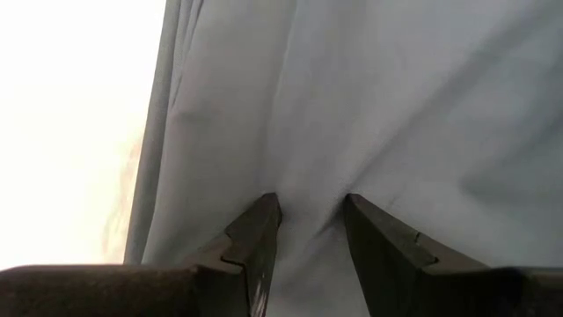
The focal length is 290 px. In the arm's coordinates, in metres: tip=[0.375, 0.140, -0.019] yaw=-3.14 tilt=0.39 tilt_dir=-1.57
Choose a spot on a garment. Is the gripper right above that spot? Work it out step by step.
Garment: at (310, 198)
Spot straight below the gripper: (309, 208)
Gap right in the image ≈ 0.000 m
Gap up in the image ≈ 0.004 m
Image right, in the arm's axes = (cos(yaw), sin(yaw)) = (cos(-3.14), sin(-3.14)) = (-1.000, -0.002)
Image up, in the arm's axes = (-sin(yaw), cos(yaw)) = (0.002, -1.000)
Move = gap right × image right + gap up × image up = 0.000 × (-1.000, -0.002) + 0.004 × (0.002, -1.000) = (0.000, -0.004) m
Goal = tip + move = (0.375, 0.140) + (0.000, -0.004) = (0.375, 0.136) m
Distance to move = √(0.000² + (-0.004)²) = 0.004 m
Lined up (within 0.02 m)? 0.004 < 0.02, so yes
